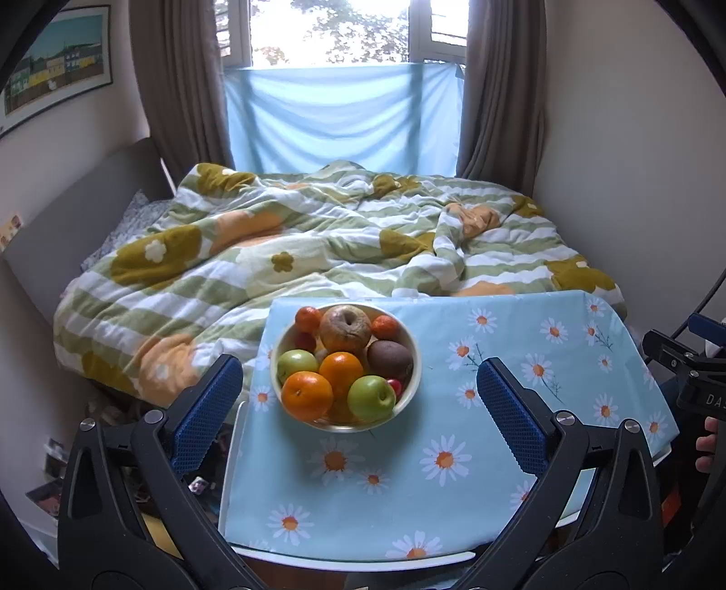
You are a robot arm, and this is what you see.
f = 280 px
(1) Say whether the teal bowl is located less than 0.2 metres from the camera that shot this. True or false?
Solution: I don't see a teal bowl.
(2) Can you estimate how far the point at (512,441) is from the point at (525,186) (m)? Round it.
Solution: Approx. 1.64 metres
(3) need distance the point at (476,69) to the point at (380,175)
Give it in m. Round it.
Solution: Approx. 0.76 metres
(4) Find a dark brown fruit. Give the pixel, then the depth in m.
Solution: (389,359), 0.35 metres
(5) Give me the depth of the white bowl. Give it in m. Round it.
Solution: Approx. 0.37 metres
